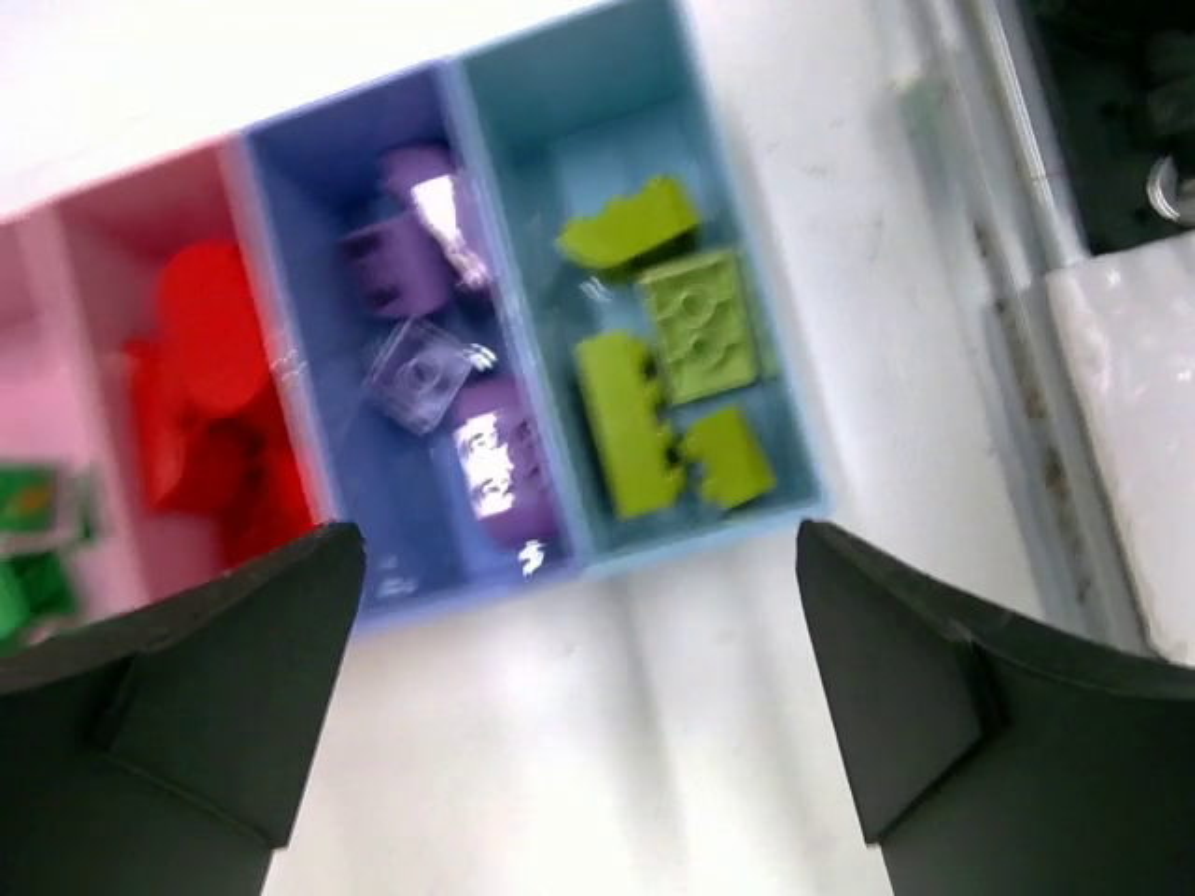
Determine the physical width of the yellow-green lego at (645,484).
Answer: Side to side, the width of the yellow-green lego at (645,484) is about 2.3 cm.
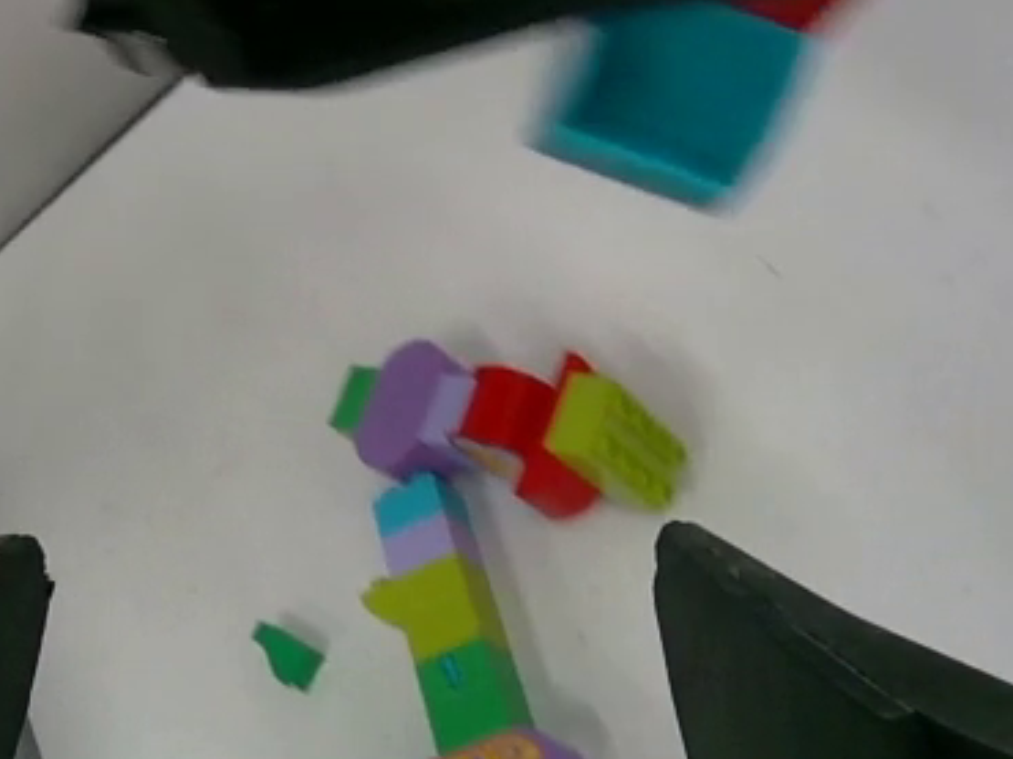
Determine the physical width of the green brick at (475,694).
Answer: Side to side, the width of the green brick at (475,694) is about 3.7 cm.
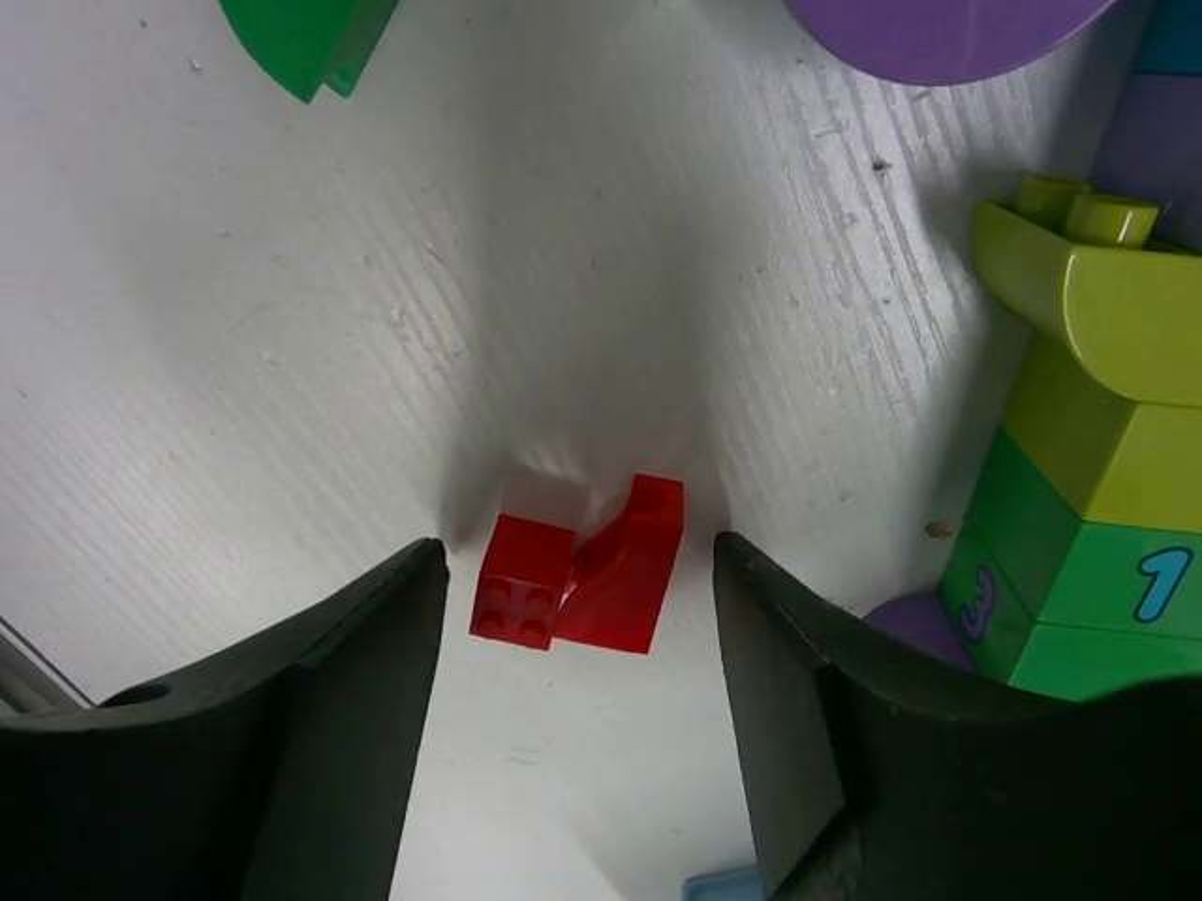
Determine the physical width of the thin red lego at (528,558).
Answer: Side to side, the width of the thin red lego at (528,558) is about 1.5 cm.
